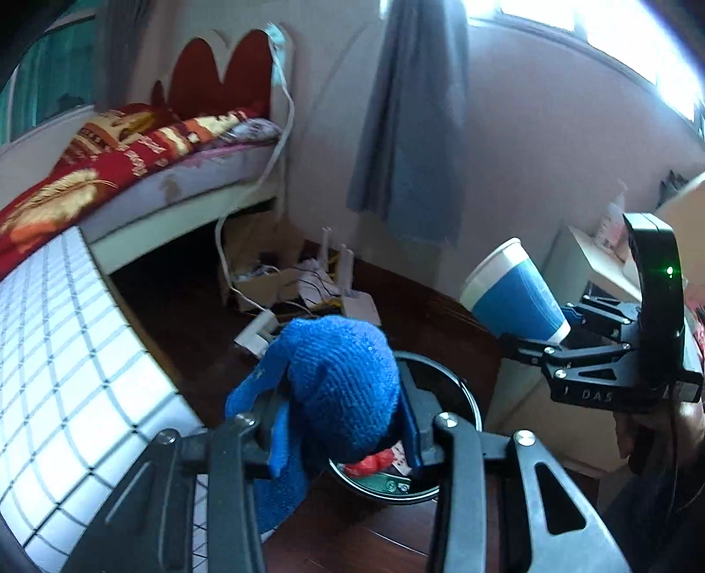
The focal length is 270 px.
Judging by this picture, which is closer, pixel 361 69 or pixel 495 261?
pixel 495 261

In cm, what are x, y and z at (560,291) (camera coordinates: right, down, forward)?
(47.9, -2.1, 45.5)

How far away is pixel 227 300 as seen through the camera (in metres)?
0.809

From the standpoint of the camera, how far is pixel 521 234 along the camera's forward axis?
61.2 centimetres

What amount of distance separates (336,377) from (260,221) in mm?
969

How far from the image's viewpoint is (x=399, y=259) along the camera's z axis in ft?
2.902

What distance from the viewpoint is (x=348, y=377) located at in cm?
8.4

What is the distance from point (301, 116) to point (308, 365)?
97.2 centimetres

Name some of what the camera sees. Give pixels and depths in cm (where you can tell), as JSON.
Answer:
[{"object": "round black trash bin", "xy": [467, 397], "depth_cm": 35.7}, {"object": "cup", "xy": [511, 295], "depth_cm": 16.6}, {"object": "blue knitted cloth", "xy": [344, 379], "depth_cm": 8.3}, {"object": "grey curtain", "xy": [410, 110], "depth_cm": 46.7}, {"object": "white checked cloth", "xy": [66, 375]}]

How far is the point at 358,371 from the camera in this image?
85 mm

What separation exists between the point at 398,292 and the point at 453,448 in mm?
881

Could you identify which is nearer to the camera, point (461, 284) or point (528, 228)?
point (528, 228)

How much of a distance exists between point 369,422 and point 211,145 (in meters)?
0.827

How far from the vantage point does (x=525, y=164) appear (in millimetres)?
512

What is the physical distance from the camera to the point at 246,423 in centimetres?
7.2

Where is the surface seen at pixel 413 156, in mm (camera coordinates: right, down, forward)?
(153, -316, 515)

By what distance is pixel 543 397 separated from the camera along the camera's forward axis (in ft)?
1.294
